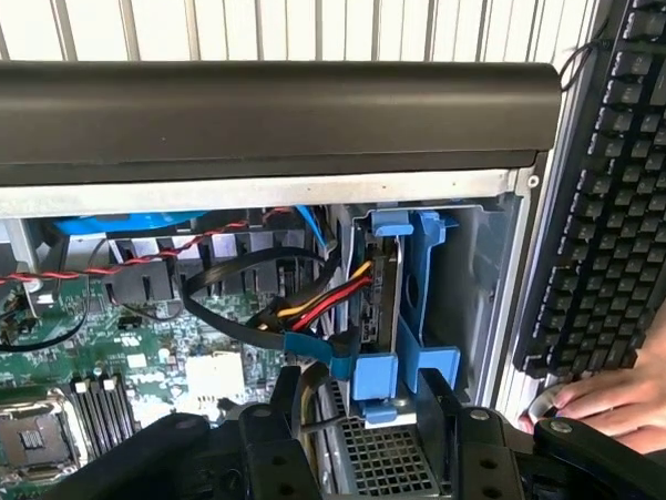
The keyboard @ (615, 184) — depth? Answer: 0.348 meters
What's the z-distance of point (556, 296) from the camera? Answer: 0.381 meters
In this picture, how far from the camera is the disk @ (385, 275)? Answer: 0.200 meters
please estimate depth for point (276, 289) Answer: 0.261 meters
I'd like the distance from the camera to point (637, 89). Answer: 0.312 meters
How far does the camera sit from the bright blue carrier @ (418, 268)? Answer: 0.239 meters
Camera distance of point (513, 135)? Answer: 0.166 meters
